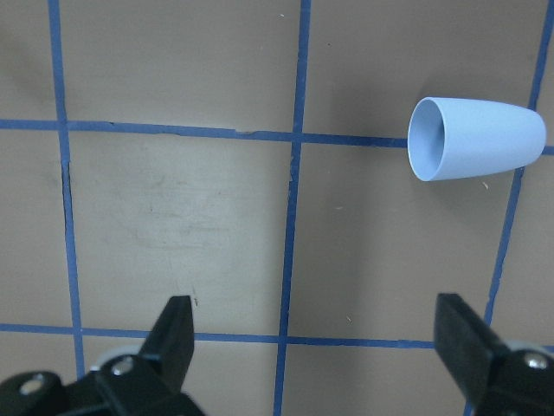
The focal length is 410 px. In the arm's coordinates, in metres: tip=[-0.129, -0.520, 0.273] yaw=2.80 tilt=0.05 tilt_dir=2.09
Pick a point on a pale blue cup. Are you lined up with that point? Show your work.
Pale blue cup: at (460, 138)
Where the gripper would land: (290, 180)
Error right in the picture ≈ 0.145 m
Error up in the picture ≈ 0.047 m
Picture right, in the arm's axes = (cos(yaw), sin(yaw)) = (cos(2.80), sin(2.80)) = (-0.942, 0.335)
Picture up, in the arm's axes = (-sin(yaw), cos(yaw)) = (-0.335, -0.942)
Move = error right · picture right + error up · picture up = 0.145 · (-0.942, 0.335) + 0.047 · (-0.335, -0.942) = (-0.152, 0.004) m
Goal = tip + move = (-0.129, -0.520) + (-0.152, 0.004) = (-0.281, -0.516) m
Length of the move = √((-0.152)² + 0.004²) = 0.152 m
Lined up (within 0.02 m)? 0.152 ≥ 0.02, so no
